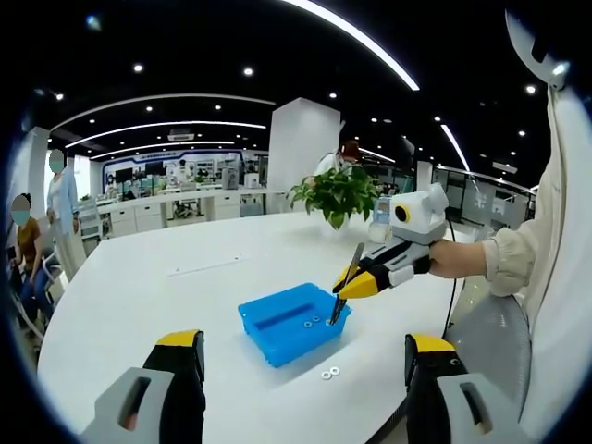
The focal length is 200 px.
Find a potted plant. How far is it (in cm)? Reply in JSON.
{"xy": [339, 193], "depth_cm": 71.9}
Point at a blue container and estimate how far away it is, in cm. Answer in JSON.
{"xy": [284, 323], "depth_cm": 34.5}
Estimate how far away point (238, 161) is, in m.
5.227
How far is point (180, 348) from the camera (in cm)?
7.2
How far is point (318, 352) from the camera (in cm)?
28.4
